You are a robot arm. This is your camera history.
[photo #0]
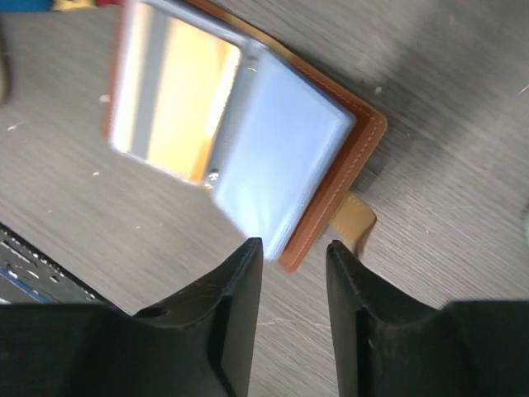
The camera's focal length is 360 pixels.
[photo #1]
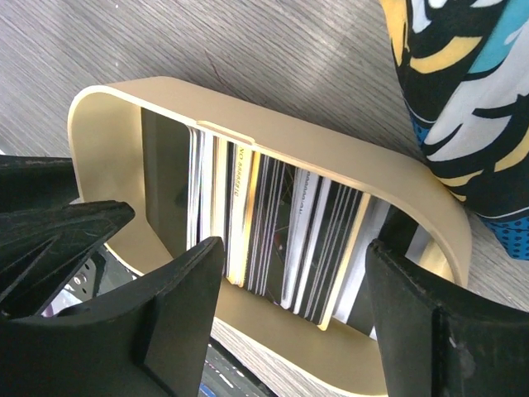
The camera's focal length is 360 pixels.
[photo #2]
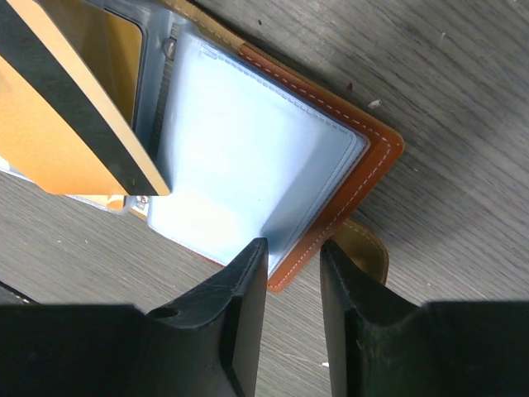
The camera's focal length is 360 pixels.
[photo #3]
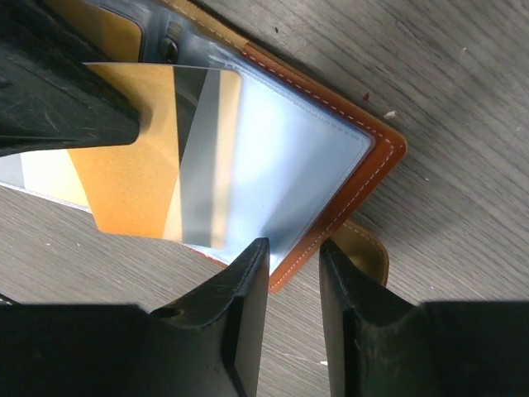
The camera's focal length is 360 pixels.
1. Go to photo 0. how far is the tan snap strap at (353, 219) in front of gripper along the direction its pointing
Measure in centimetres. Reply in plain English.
Estimated 3.6 centimeters.
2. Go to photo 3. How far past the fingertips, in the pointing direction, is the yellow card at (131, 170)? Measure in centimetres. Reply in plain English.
Roughly 1.0 centimeters ahead of the tips.
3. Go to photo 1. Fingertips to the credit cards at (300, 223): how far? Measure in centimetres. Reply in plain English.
About 1.0 centimeters from the credit cards at (300, 223).
